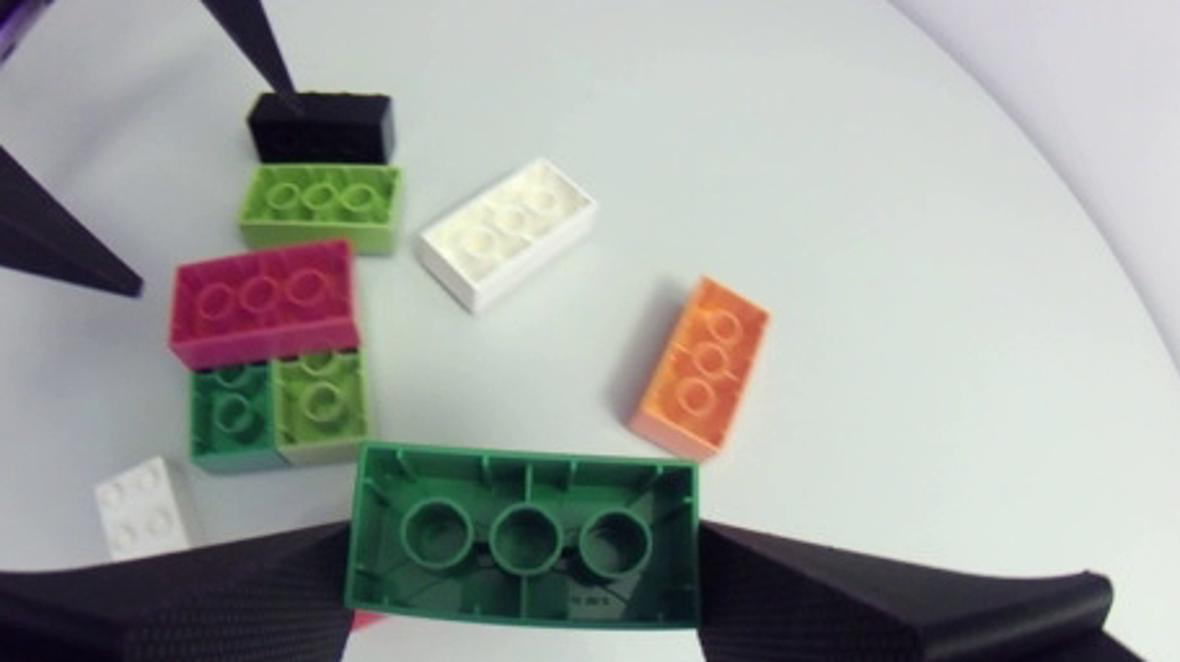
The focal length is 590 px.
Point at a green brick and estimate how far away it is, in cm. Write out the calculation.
Pixel: (511, 539)
Edge pixels: (352, 527), (698, 549)
Apparent size = sqrt((698 - 352)^2 + (549 - 527)^2) = 347 px
Actual size: about 6.5 cm
Distance from the camera = focal length * actual size / apparent size = 590 * 6.5 / 347 = 11.1 cm
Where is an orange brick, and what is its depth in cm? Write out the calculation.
Pixel: (694, 389)
Edge pixels: (663, 351), (742, 390)
Apparent size = sqrt((742 - 663)^2 + (390 - 351)^2) = 88 px
Actual size: about 3.2 cm
Distance from the camera = focal length * actual size / apparent size = 590 * 3.2 / 88 = 21.5 cm
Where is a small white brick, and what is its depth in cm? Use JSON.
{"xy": [498, 239], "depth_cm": 21.4}
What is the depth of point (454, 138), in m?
0.258
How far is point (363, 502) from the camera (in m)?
0.106
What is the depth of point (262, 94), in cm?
22.1
